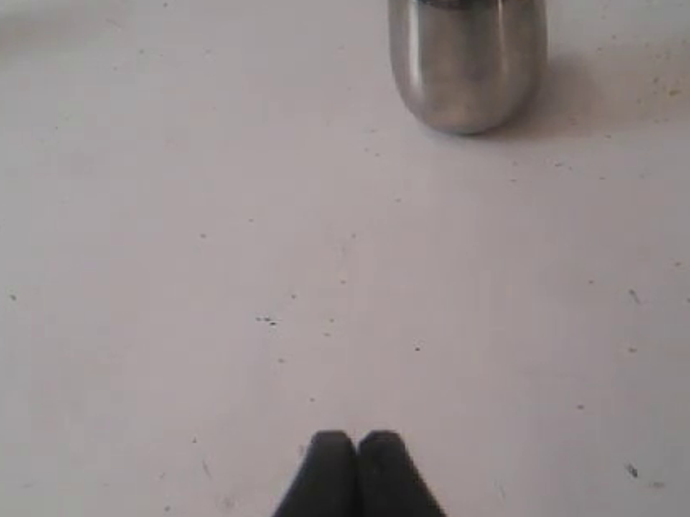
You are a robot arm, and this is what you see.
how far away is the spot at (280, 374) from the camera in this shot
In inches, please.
13.3 in
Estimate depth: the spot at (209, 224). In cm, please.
43.0 cm
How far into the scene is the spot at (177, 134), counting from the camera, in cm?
51.0 cm
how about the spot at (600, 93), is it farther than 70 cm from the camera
No
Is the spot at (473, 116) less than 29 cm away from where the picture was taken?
No
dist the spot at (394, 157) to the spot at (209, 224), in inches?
4.3 in
